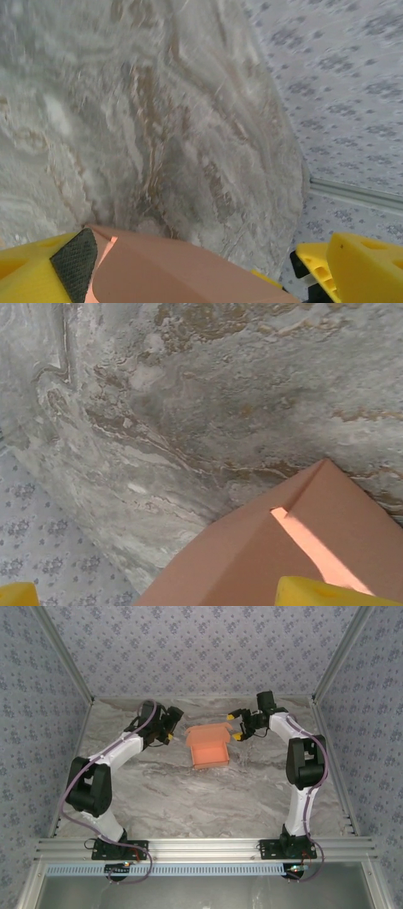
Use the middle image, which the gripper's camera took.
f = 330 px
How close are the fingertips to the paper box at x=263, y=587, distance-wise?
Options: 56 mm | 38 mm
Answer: 56 mm
